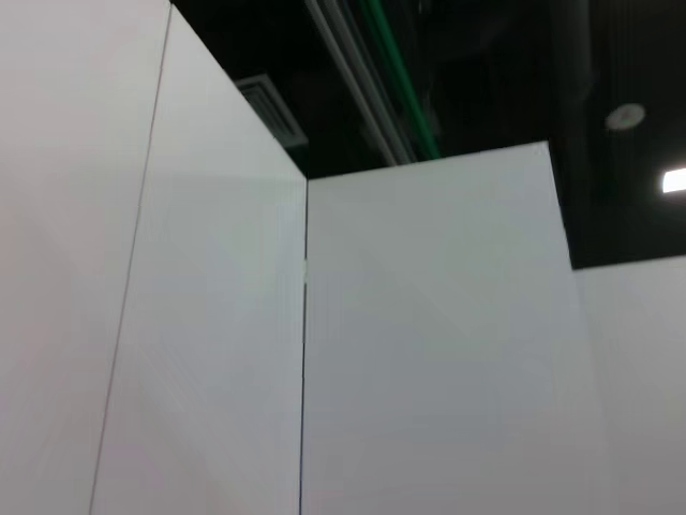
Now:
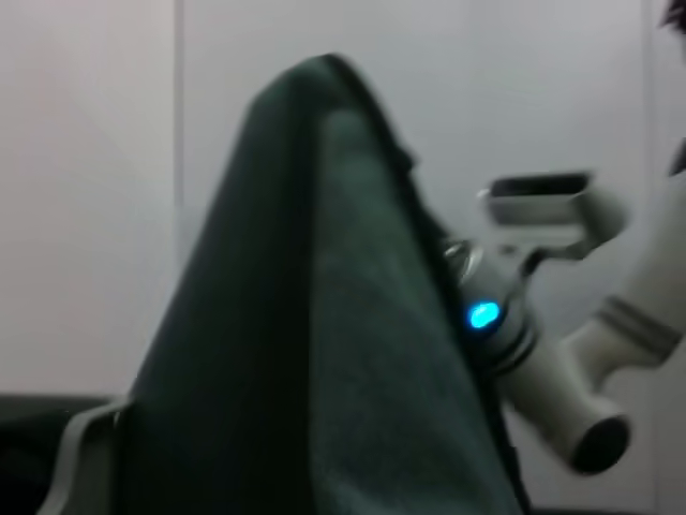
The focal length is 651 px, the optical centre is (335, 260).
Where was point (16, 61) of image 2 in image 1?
[161, 495]
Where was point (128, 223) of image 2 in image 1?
out of view
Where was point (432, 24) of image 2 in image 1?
[561, 408]
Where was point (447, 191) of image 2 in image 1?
out of view
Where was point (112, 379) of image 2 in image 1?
out of view
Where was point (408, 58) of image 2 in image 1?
[540, 444]
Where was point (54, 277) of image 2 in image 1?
out of view
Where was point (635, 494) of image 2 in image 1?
out of view
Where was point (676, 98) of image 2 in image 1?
out of view
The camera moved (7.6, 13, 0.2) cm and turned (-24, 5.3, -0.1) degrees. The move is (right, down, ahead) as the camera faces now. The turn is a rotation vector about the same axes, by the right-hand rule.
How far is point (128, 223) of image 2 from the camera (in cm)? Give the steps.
Match in image 1: out of view, so can't triangulate
Depth ≈ 73.2 cm
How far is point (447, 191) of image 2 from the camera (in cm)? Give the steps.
Match in image 1: out of view, so can't triangulate
Depth ≈ 79.2 cm
